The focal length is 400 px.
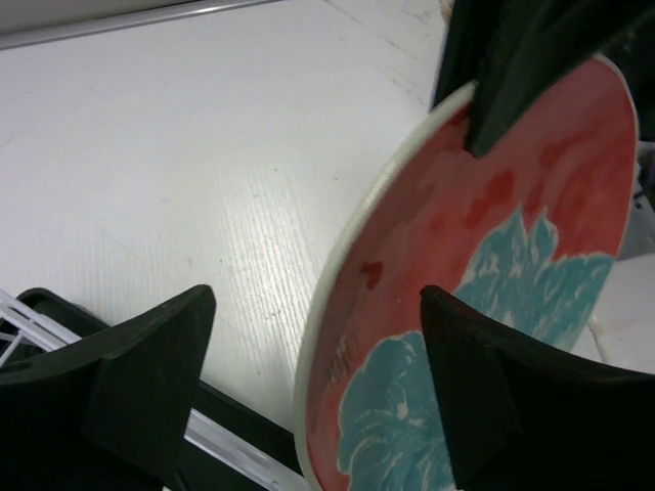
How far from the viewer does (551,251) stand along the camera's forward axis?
0.189 m

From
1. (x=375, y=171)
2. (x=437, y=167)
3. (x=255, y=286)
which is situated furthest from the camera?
(x=375, y=171)

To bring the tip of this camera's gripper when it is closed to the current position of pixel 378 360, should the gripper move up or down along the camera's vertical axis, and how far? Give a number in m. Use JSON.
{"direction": "down", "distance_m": 0.025}

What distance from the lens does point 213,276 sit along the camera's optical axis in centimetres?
31.6

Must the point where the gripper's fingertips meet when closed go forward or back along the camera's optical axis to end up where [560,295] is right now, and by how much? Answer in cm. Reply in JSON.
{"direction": "forward", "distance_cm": 5.6}

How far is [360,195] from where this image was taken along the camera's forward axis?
1.112ft

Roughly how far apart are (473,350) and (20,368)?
0.312 feet

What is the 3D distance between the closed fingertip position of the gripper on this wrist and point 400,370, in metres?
0.048

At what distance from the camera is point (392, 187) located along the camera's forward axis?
0.108 m

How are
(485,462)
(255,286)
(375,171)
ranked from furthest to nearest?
(375,171), (255,286), (485,462)

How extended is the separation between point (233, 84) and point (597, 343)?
0.377m

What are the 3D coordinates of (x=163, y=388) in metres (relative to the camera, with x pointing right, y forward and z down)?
(-0.045, 0.107, 0.037)

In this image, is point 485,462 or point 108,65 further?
point 108,65

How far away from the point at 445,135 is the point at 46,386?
0.109 metres

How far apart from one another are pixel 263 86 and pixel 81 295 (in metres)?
0.236

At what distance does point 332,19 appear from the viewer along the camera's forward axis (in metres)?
0.393

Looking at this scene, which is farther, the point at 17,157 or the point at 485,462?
the point at 17,157

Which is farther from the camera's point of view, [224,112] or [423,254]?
[224,112]

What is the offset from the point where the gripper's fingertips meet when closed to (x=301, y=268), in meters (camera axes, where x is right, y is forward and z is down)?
(-0.017, 0.170, -0.002)

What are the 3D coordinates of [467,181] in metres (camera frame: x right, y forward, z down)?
(0.047, 0.137, -0.024)

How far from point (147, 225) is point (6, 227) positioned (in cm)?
11.4

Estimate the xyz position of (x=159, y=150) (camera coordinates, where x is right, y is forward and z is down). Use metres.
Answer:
(-0.149, 0.345, -0.087)

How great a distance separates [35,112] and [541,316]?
429 mm

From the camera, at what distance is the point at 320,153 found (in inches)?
13.75

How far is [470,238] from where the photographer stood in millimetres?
155

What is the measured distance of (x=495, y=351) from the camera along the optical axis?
0.084 meters

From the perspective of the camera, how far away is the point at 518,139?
0.464ft
